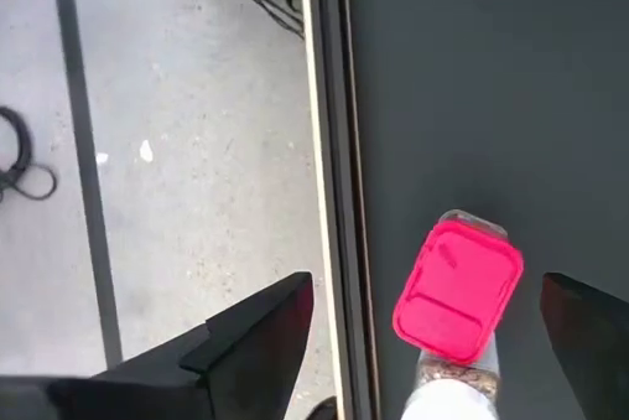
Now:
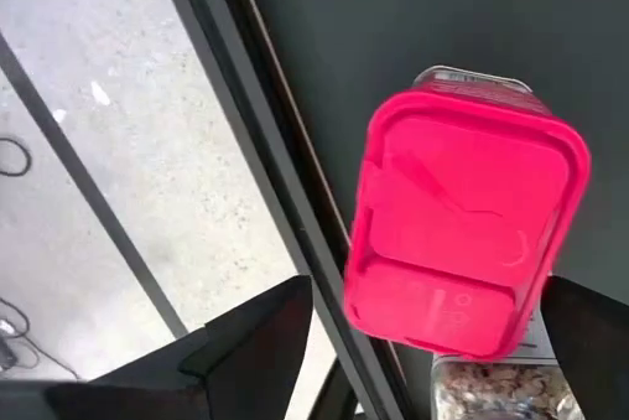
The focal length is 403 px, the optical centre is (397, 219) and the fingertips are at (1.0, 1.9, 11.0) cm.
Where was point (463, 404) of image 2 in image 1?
[432, 378]
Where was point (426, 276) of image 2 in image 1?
[441, 308]
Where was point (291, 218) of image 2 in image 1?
[343, 269]
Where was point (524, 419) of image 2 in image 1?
[469, 384]
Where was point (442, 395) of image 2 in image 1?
[422, 374]
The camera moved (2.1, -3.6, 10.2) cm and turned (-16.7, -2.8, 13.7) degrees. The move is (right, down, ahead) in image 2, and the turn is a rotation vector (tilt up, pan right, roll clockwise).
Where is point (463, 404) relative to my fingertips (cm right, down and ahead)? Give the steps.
Match in image 1: (432, 378)
Lens distortion: small
Without the rotation = (432, 378) rotated by (16.7, 2.8, -13.7) degrees = (470, 241)
Shift in y = 241 − 404 = -163 px
Pixels from centre = 241 − 219 = 22 px
Depth = (focal length × move down − pixels from centre × move ahead) ÷ shift = (403 × (-3.6) − 22 × 10.2) ÷ (-163) = (-1450.8 − 224.4) ÷ (-163) = -1675.2 ÷ (-163) = 10.3 cm
Right of the camera = (x − centre x) × depth ÷ focal length = (463 − 397) × 10.3 ÷ 403 = 1.7 cm
Down from the camera = (y − centre y) × depth ÷ focal length = (404 − 219) × 10.3 ÷ 403 = 4.7 cm
From the fingertips = (right, down, depth) − fingertips = (1.7, 4.7, 10.3) − (1.0, 1.9, 11.0) = (0.7, 2.8, -0.7) cm
Between the fingers? no
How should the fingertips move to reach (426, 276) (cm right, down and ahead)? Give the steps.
Match in image 1: (441, 308)
Lens distortion: small
Without the rotation = (441, 308) rotated by (16.7, 2.8, -13.7) degrees = (466, 175)
Shift in y = 175 − 276 = -101 px
Pixels from centre = 175 − 219 = -44 px
Depth = (focal length × move down − pixels from centre × move ahead) ÷ shift = (403 × (-3.6) − (-44) × 10.2) ÷ (-101) = (-1450.8 − (-448.8)) ÷ (-101) = -1002 ÷ (-101) = 9.9 cm
Right of the camera = (x − centre x) × depth ÷ focal length = (426 − 397) × 9.9 ÷ 403 = 0.7 cm
Down from the camera = (y − centre y) × depth ÷ focal length = (276 − 219) × 9.9 ÷ 403 = 1.4 cm
From the fingertips = (right, down, depth) − fingertips = (0.7, 1.4, 9.9) − (1.0, 1.9, 11.0) = (-0.3, -0.5, -1.1) cm
Between the fingers? yes
